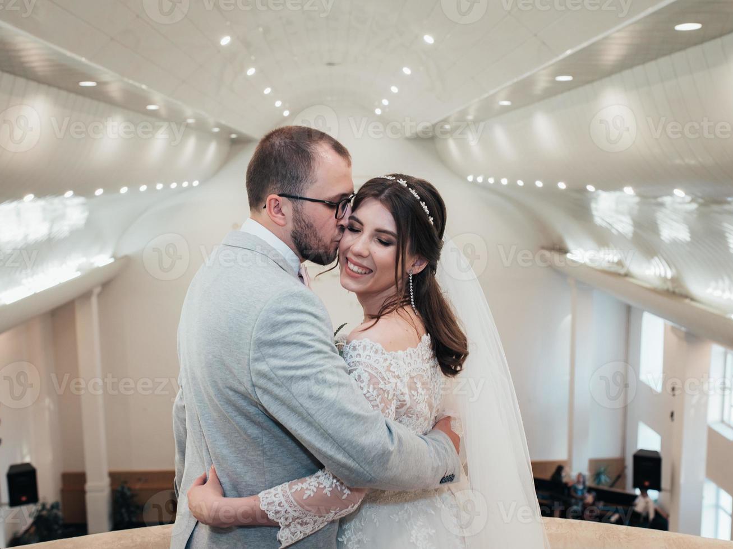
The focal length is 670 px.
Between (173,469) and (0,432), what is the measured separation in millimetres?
3579

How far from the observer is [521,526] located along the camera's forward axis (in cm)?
246

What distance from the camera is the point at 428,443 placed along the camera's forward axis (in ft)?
6.49

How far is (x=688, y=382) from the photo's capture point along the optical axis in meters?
9.32

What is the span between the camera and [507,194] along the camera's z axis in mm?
11793

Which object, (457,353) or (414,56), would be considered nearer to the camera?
(457,353)

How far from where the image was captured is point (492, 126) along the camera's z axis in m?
8.37

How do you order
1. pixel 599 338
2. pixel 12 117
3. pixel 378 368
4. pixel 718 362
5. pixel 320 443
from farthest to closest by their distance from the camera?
1. pixel 599 338
2. pixel 718 362
3. pixel 12 117
4. pixel 378 368
5. pixel 320 443

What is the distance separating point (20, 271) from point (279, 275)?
7572 mm

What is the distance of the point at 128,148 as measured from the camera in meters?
7.36

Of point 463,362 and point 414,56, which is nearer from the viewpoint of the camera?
point 463,362

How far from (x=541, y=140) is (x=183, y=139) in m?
4.61

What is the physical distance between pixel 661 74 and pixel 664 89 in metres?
0.11

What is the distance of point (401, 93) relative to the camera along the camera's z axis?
9121 millimetres

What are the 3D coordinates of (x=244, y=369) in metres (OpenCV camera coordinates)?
(-0.30, 0.24, 1.66)

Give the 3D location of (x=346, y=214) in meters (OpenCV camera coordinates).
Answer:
(-0.07, -0.20, 2.19)

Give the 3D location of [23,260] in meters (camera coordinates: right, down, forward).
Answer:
(-4.14, -0.17, 8.01)

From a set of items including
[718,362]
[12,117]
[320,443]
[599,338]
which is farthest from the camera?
[599,338]

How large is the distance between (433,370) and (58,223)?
23.7ft

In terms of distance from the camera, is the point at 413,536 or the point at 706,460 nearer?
the point at 413,536

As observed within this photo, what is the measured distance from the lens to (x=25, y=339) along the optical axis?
1057 cm

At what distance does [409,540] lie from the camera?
2155 millimetres

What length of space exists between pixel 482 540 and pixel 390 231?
3.80 ft
